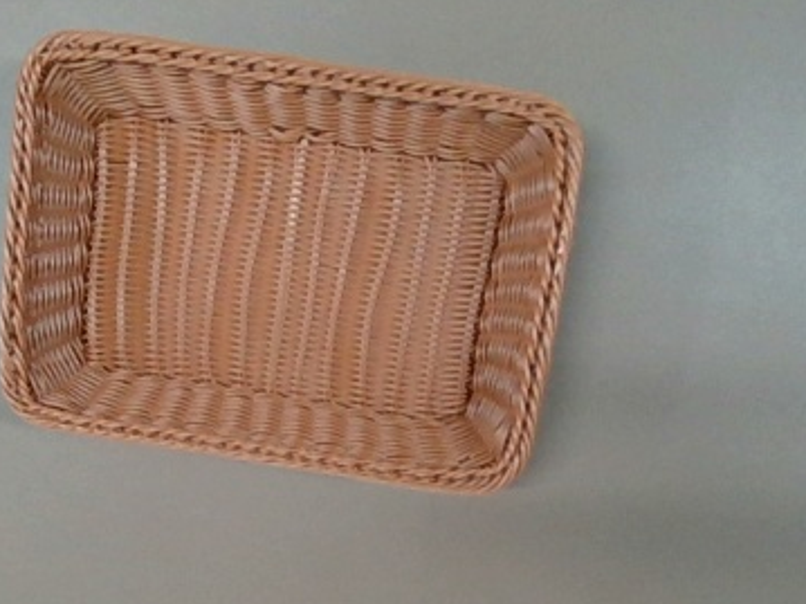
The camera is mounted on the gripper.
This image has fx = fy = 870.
Input: Measure the width of the basket at (286, 261) from the image.
Output: Approximately 245 mm.
Input: Tell me how long the basket at (286, 261) is, end to end.
Output: Approximately 344 mm.
Input: Compute the depth of the basket at (286, 261) in camera coordinates.
Output: Approximately 592 mm.
